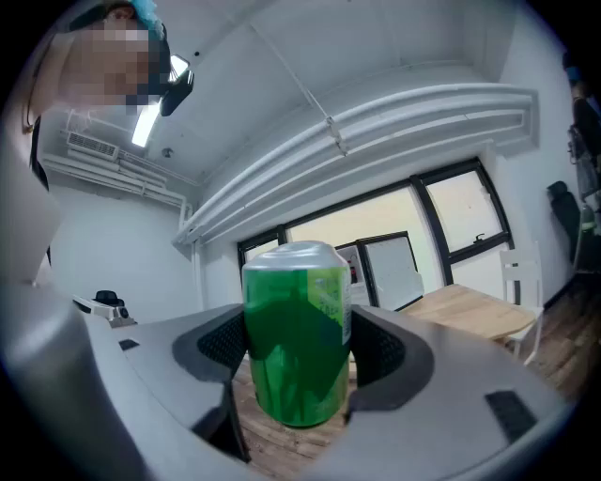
<question>Give a pixel on the green drink can, and its distance along the optical axis in m.</question>
<answer>(297, 338), 0.05 m</answer>
<question>In terms of distance from the camera, does the spot at pixel (309, 206) exceed the spot at pixel (386, 295)?</question>
<answer>yep</answer>
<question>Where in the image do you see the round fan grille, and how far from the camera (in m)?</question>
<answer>not in this picture</answer>
